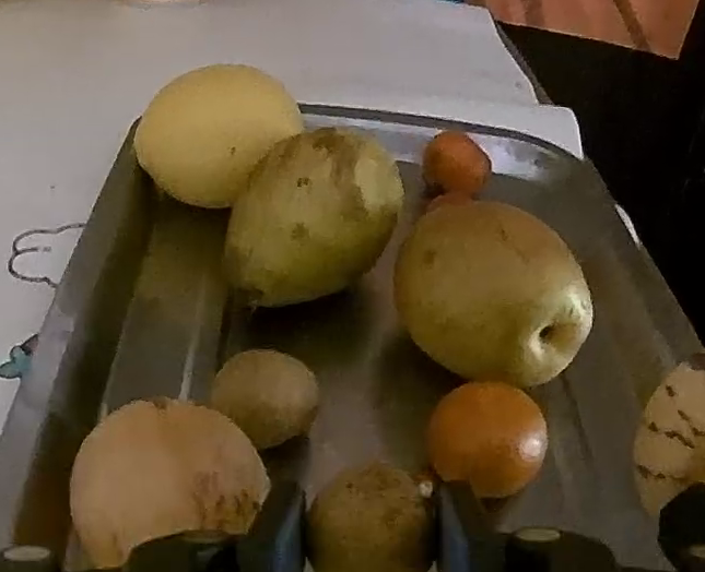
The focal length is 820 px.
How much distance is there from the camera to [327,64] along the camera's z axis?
0.454 metres

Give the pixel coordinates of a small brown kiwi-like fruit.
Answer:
[372, 526]

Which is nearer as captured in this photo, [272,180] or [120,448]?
[120,448]

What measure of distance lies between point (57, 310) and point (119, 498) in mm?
90

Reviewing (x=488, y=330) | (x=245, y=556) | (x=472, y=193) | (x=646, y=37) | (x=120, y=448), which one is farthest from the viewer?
(x=646, y=37)

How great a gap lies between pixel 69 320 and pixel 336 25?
34.5cm

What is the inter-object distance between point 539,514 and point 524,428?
28 millimetres

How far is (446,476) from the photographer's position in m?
0.209

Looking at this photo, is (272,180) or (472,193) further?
(472,193)

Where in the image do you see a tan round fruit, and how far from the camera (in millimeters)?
(167,477), 163 millimeters

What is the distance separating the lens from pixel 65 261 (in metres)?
0.271

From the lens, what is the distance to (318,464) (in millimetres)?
219

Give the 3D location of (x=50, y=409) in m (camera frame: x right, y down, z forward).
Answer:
(-0.079, 0.032, 0.201)

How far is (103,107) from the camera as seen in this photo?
1.212 ft

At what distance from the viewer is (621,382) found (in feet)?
0.872

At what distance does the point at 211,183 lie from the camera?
28.9 cm

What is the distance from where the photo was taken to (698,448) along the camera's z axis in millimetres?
151

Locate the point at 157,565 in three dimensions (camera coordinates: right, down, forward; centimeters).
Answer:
(-2.4, 3.5, 9.5)

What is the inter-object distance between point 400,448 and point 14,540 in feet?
0.363

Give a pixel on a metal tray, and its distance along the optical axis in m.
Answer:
(626, 248), 0.308 m
